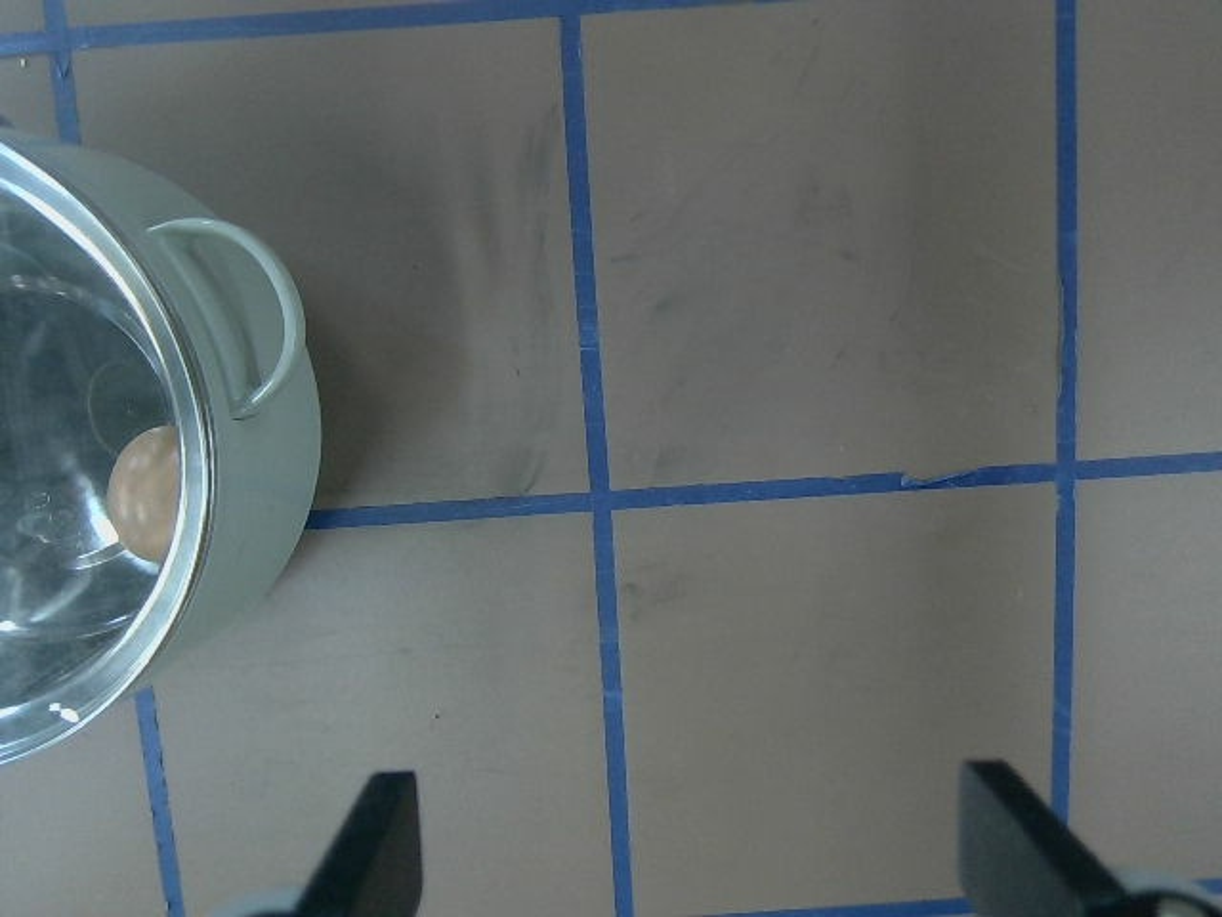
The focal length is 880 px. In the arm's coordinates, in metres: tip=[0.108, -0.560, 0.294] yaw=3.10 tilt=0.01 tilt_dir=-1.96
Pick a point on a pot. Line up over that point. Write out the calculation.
Pot: at (104, 520)
Where the gripper would land: (639, 526)
Error right in the picture ≈ -0.244 m
Error up in the picture ≈ 0.015 m
Picture right, in the arm's axes = (cos(yaw), sin(yaw)) = (cos(3.10), sin(3.10)) = (-0.999, 0.042)
Picture up, in the arm's axes = (-sin(yaw), cos(yaw)) = (-0.042, -0.999)
Move = error right × picture right + error up × picture up = -0.244 × (-0.999, 0.042) + 0.015 × (-0.042, -0.999) = (0.243, -0.025) m
New position = tip + move = (0.108, -0.560) + (0.243, -0.025) = (0.351, -0.585) m
Length of the move = √(0.243² + (-0.025)²) = 0.244 m
Lined up before the move (within 0.02 m)? 0.244 ≥ 0.02, so no
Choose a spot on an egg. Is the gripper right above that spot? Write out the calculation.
Egg: at (146, 478)
Where the gripper would land: (639, 526)
Error right in the picture ≈ -0.208 m
Error up in the picture ≈ 0.036 m
Picture right, in the arm's axes = (cos(yaw), sin(yaw)) = (cos(3.10), sin(3.10)) = (-0.999, 0.042)
Picture up, in the arm's axes = (-sin(yaw), cos(yaw)) = (-0.042, -0.999)
Move = error right × picture right + error up × picture up = -0.208 × (-0.999, 0.042) + 0.036 × (-0.042, -0.999) = (0.206, -0.045) m
New position = tip + move = (0.108, -0.560) + (0.206, -0.045) = (0.314, -0.605) m
Length of the move = √(0.206² + (-0.045)²) = 0.211 m
Lined up (within 0.02 m)? 0.211 ≥ 0.02, so no
